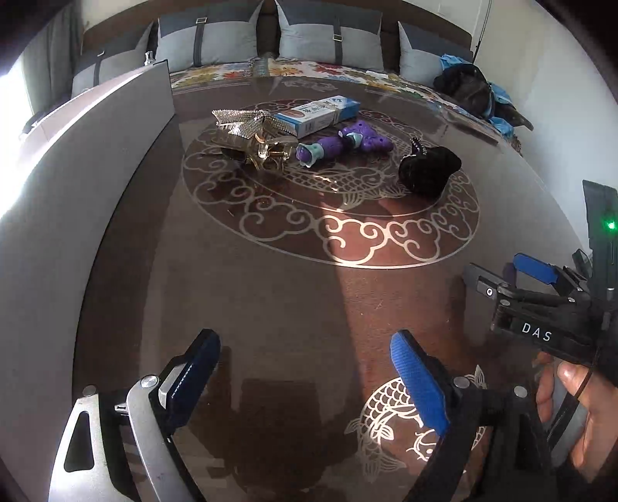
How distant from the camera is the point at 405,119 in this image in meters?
0.338

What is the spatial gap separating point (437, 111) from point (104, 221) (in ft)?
2.206

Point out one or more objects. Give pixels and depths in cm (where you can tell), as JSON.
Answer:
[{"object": "tall white box wall", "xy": [97, 162]}, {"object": "table", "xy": [294, 294], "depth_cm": 14.7}, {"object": "purple toy", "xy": [342, 144], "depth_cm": 21.6}]

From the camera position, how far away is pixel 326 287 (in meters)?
0.152

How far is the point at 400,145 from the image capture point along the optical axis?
0.272 metres

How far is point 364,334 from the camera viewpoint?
137 millimetres

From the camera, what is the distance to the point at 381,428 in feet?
0.353

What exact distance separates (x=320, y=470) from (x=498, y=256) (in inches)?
9.74

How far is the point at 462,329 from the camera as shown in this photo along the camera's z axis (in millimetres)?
143

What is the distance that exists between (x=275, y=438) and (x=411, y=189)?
23.2 centimetres

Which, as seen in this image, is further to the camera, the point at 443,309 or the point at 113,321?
the point at 443,309

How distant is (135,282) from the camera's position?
0.139 metres

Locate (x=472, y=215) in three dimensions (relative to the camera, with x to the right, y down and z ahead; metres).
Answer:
(0.190, -0.059, 0.213)

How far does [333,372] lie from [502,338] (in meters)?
0.151

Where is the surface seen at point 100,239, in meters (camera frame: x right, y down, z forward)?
(-0.176, -0.024, 0.149)

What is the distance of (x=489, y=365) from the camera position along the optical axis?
128 millimetres

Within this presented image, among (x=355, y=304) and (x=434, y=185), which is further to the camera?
(x=434, y=185)

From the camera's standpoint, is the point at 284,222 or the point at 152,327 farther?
the point at 284,222
